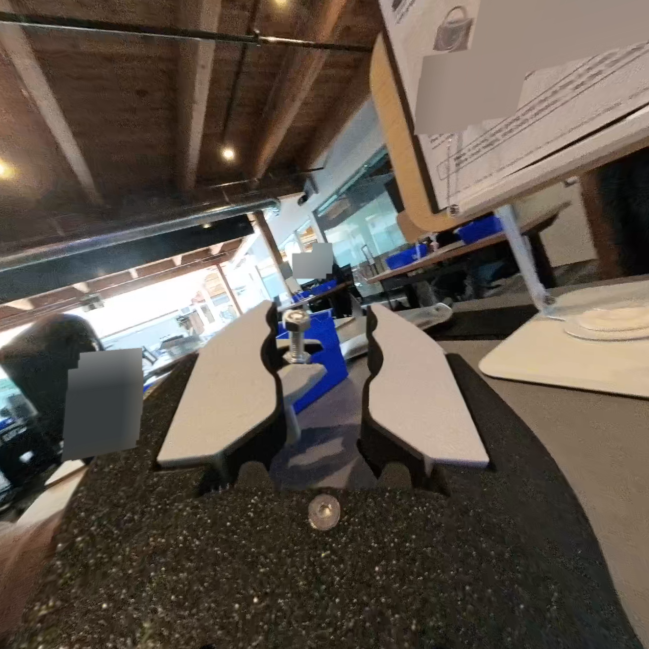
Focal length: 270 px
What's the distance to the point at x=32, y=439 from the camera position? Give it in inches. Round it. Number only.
129
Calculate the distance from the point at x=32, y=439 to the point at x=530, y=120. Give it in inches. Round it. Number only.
197
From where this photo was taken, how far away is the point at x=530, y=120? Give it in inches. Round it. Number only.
9
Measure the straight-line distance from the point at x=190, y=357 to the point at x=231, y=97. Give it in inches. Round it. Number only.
179
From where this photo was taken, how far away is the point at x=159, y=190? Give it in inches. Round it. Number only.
184
